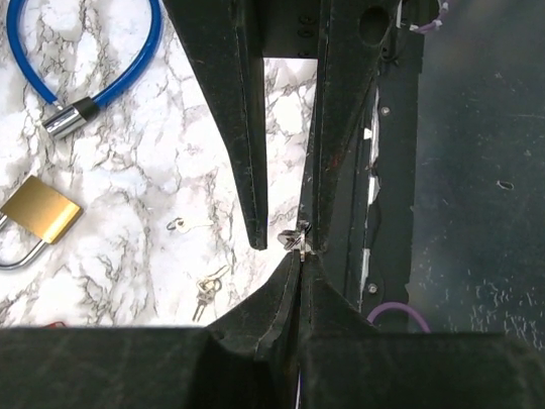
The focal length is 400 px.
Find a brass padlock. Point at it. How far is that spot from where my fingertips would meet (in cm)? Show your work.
Where the fingertips would meet: pixel (302, 264), depth ~ 14.9 cm
Brass padlock: pixel (37, 207), depth ~ 42.7 cm
Ahead = object depth - fingertip depth = 42.7 - 14.9 = 27.8 cm
Right of the fingertips ~ -30.2 cm
Down from the fingertips ~ -2.7 cm
Distance = sqrt(ahead**2 + right**2 + down**2) = sqrt(27.8**2 + (-30.2)**2 + (-2.7)**2) = 41.1 cm
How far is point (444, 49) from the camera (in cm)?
58.3
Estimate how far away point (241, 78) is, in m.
0.109
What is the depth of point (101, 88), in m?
0.484
